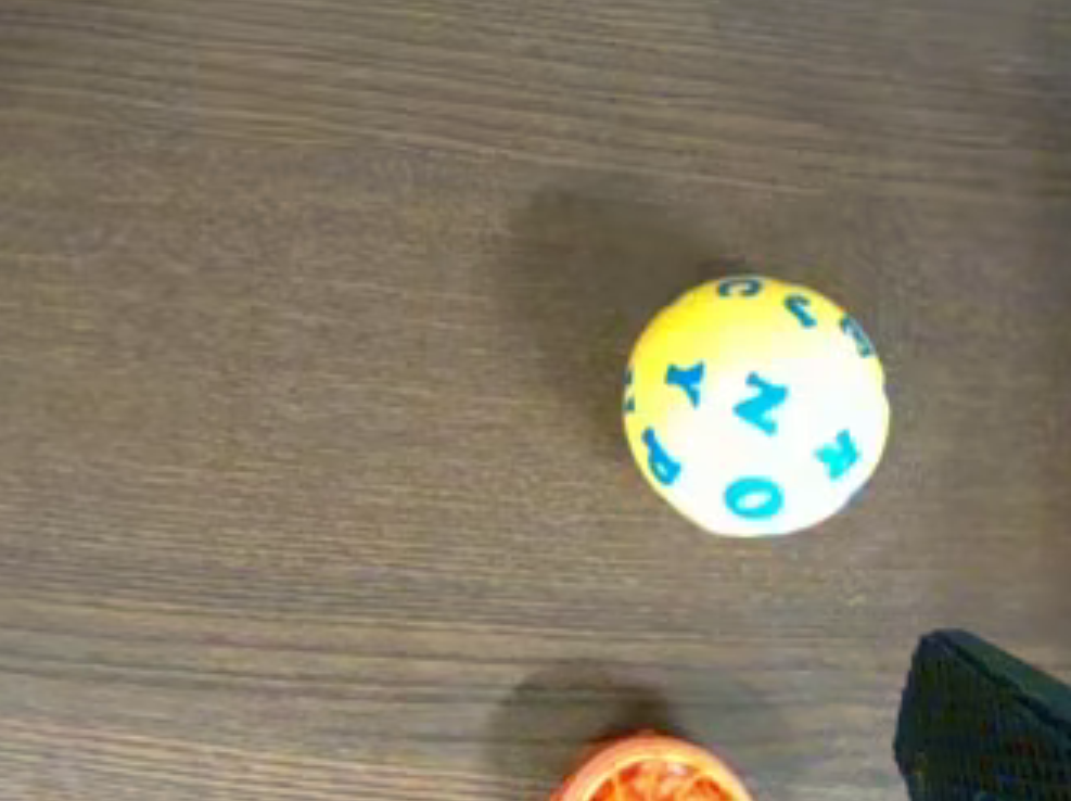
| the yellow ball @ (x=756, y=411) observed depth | 24 cm |
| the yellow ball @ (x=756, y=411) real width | 6 cm |
